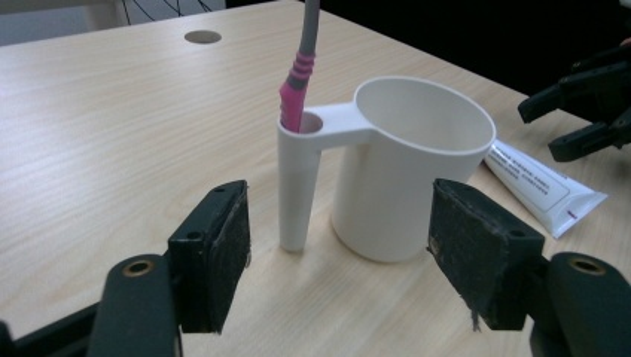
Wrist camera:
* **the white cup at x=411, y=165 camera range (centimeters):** 15.3
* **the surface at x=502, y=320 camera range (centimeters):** 7.3
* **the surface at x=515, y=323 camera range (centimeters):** 7.3
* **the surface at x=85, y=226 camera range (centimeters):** 20.6
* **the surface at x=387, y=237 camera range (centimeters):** 19.7
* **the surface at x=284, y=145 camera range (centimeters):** 14.6
